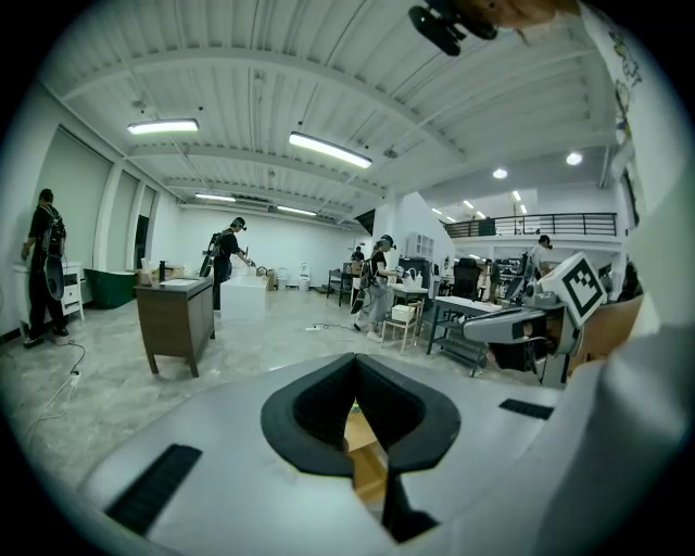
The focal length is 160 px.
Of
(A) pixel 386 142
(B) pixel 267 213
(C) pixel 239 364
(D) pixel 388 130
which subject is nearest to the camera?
(C) pixel 239 364

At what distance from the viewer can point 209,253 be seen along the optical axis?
2.273m

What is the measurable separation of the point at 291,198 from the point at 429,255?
4.417 m

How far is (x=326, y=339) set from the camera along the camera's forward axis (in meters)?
2.192

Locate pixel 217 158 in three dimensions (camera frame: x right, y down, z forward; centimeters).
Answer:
(-242.3, -213.1, 206.9)

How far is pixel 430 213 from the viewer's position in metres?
4.867

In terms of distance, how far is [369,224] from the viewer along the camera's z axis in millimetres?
5213

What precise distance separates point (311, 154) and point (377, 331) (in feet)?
10.551

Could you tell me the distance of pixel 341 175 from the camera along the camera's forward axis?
301.7 centimetres

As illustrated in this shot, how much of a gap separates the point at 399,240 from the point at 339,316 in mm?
2041

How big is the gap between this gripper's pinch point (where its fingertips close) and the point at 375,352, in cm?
207.3

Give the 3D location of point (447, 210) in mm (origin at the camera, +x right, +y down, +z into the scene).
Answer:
(3984, -2700, 5920)

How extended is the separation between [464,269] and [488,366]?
186.9 cm

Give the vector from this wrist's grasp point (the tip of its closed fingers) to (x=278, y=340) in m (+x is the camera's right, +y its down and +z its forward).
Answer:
(-0.955, 0.795, 1.824)

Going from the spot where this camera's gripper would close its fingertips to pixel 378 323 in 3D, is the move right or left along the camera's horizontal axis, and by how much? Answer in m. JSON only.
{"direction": "right", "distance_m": 0.396}

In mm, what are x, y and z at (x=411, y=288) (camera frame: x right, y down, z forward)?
(963, 212, 2548)

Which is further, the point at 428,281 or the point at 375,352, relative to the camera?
the point at 428,281

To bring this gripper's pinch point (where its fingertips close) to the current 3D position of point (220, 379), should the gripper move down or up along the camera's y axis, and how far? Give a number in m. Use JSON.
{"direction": "down", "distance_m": 0.831}

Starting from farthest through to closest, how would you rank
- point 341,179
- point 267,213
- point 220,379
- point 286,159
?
point 267,213 → point 341,179 → point 286,159 → point 220,379

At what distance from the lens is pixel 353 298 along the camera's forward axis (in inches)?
139.51

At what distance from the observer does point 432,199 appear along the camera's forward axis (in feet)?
17.710

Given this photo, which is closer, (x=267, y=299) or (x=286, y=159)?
(x=286, y=159)

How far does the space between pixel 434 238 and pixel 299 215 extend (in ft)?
15.361

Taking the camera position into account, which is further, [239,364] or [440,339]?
[440,339]

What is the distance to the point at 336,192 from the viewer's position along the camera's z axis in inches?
158.25

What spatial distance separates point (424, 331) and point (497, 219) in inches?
261.38

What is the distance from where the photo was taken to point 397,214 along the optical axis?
3.295 meters
